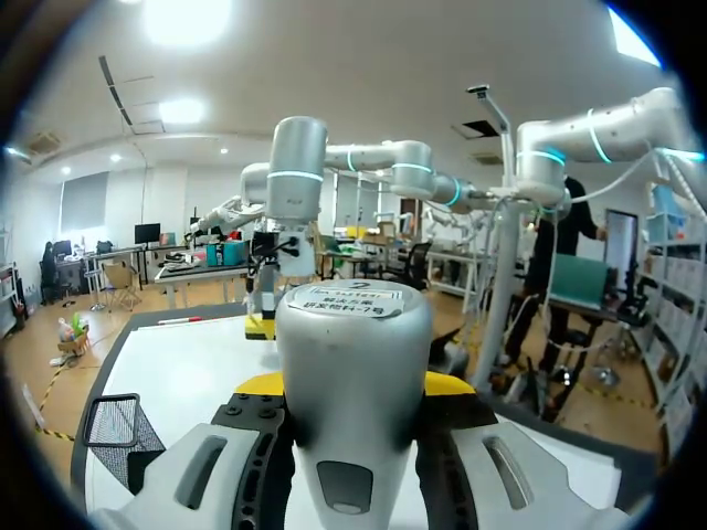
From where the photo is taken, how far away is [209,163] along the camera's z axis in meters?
3.852

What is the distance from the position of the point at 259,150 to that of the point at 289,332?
477.3 cm

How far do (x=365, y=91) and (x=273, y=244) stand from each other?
8.831ft

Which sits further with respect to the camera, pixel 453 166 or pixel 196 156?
pixel 453 166

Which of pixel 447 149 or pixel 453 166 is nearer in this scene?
pixel 447 149

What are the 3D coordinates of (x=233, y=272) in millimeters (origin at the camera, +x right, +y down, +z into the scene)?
(-827, -8, 1387)

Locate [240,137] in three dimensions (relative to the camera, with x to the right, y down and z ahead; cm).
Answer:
(-196.4, -224.6, 302.3)

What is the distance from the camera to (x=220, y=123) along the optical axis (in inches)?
99.47

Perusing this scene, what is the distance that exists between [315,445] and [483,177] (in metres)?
5.360

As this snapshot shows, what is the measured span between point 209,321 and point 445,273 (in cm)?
386.3

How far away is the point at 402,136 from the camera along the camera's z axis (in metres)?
3.346

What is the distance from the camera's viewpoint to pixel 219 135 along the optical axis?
2.809 meters

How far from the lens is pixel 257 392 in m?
0.078

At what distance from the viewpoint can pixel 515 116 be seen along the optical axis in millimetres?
1923

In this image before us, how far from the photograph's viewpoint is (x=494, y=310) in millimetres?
913

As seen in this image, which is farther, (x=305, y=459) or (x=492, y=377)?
(x=492, y=377)

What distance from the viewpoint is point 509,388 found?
969 mm
